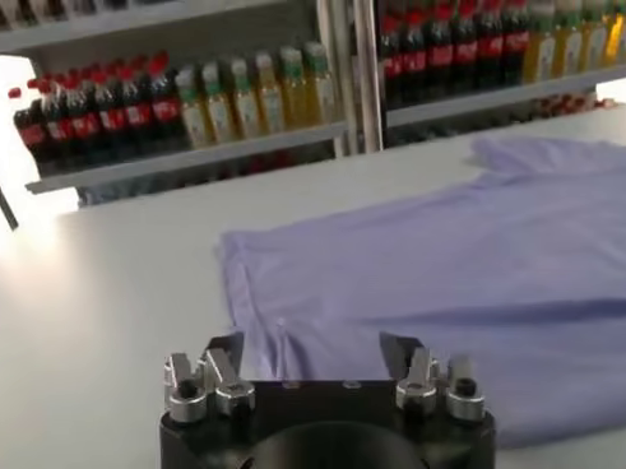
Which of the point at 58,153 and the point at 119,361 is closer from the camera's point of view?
the point at 119,361

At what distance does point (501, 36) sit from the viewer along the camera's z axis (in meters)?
1.165

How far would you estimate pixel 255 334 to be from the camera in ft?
1.104

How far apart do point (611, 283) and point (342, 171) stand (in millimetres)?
368

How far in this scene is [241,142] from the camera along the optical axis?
114.0 centimetres

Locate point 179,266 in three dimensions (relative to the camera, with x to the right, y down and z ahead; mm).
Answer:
(-146, 35, 450)

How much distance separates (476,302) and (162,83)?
998 millimetres

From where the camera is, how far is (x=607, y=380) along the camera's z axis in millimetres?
261

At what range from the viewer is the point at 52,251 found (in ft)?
1.712

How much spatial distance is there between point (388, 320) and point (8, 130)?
1.825 metres

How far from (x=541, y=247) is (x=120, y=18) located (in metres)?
1.046

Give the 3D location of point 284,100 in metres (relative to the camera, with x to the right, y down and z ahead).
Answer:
(-0.078, -0.366, 1.149)

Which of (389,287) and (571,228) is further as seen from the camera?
(571,228)

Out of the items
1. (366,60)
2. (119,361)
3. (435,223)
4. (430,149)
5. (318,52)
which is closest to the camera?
(119,361)

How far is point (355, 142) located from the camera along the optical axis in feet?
3.838

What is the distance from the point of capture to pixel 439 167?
1.949 feet

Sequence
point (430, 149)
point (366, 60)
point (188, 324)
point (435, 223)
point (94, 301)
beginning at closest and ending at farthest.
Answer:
1. point (188, 324)
2. point (94, 301)
3. point (435, 223)
4. point (430, 149)
5. point (366, 60)

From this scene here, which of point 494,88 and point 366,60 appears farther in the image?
point 494,88

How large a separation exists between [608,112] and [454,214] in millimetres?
425

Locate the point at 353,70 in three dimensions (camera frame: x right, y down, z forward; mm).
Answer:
(98, -400, 1041)

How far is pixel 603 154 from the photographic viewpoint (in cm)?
55.9

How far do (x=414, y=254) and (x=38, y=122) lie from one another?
107.9 centimetres

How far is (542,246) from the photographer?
399 mm
